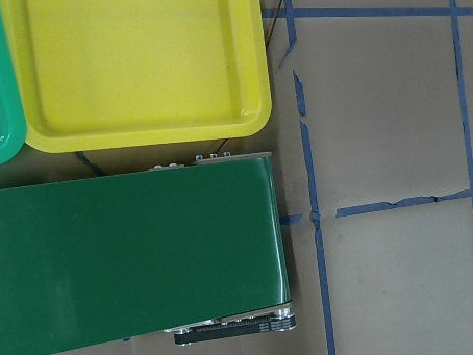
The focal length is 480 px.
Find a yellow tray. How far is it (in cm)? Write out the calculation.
Location: (121, 68)
Edges: (15, 71), (264, 53)
Size in the image = √((264 − 15)² + (71 − 53)²) = 250 px
Physical size ≈ 25.2 cm
Depth = focal length × physical size ÷ size in the image = 480 × 25.2 ÷ 250 = 48.4 cm
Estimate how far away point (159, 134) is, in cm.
49.2
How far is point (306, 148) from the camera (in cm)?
57.2
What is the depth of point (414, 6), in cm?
61.2
